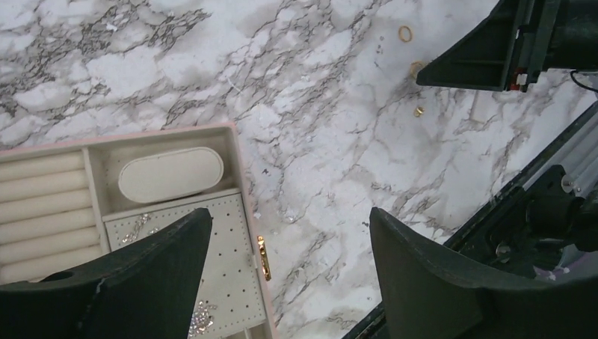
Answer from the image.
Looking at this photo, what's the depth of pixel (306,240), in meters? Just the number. 0.359
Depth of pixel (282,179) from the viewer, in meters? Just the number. 0.351
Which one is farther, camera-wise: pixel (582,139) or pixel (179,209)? pixel (582,139)
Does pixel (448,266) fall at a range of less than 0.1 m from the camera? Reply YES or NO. YES
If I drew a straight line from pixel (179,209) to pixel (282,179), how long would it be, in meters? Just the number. 0.133
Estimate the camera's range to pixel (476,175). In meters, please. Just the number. 0.455
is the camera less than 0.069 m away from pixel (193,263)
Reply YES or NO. NO
